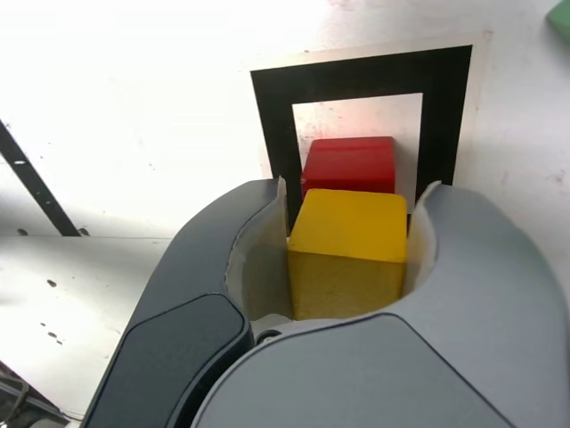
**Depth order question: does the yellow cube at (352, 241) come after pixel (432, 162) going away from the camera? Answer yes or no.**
no

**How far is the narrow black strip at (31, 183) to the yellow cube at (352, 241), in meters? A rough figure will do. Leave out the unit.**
0.25

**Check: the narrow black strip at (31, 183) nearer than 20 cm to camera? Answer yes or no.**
no

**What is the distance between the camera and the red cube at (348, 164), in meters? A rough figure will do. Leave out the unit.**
0.16

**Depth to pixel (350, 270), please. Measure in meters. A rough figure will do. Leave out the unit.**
0.12

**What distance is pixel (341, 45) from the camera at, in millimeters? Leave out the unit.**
152

